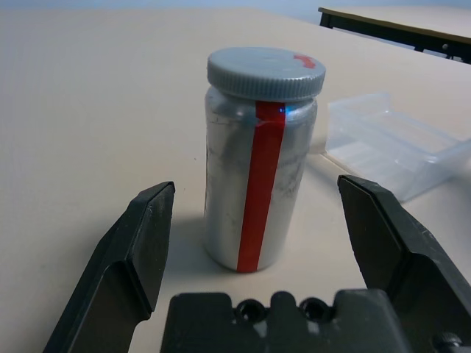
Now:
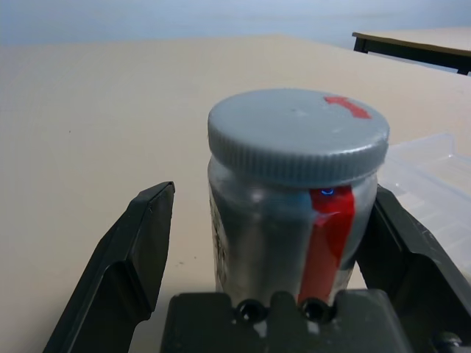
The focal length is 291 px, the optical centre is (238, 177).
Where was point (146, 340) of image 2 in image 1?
hidden
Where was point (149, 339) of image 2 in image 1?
hidden
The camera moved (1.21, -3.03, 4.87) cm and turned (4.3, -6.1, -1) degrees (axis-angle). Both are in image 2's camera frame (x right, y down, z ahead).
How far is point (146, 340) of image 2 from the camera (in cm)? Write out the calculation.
In image 1: hidden, so can't triangulate
Depth by eye: about 14.4 cm
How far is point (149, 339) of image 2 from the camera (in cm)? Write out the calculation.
In image 1: hidden, so can't triangulate
Depth by eye: about 14.4 cm
